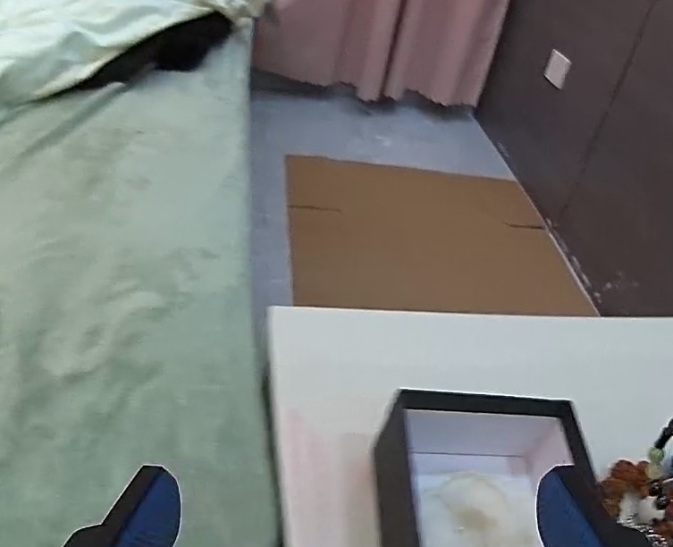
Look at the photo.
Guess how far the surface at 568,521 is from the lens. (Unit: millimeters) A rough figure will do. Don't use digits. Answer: ninety millimetres
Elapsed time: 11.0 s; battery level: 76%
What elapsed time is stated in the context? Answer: 11.0 s
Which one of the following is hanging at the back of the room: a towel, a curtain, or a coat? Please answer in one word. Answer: Curtain
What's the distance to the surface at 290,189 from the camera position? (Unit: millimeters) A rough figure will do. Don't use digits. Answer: one thousand three hundred forty-eight millimetres
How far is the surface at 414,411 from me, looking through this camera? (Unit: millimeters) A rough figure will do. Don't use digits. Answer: two hundred eighty-three millimetres
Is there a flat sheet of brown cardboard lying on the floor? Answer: Yes, a flat sheet of brown cardboard lies on the floor.
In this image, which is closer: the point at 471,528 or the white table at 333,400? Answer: the point at 471,528
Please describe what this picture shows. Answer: The picture shows a room with a green-covered bed beside a white tabletop holding an open black-rimmed box and some beads, with brown cardboard on the floor, a pink curtain behind it, and the tips of a gripper at the lower edge.
